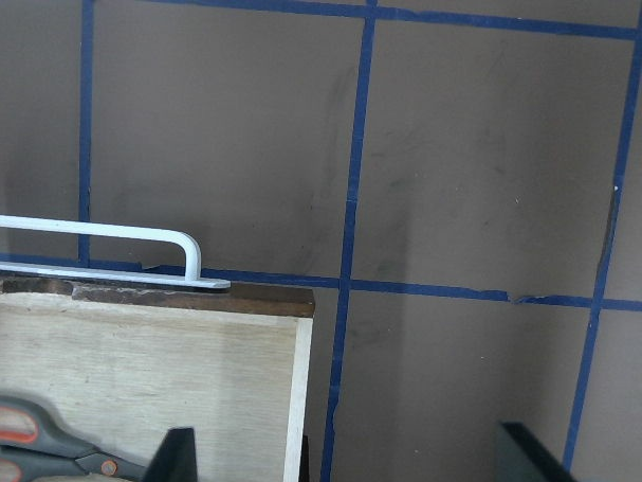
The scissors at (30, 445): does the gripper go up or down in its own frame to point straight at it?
Down

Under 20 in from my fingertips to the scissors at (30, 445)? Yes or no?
Yes

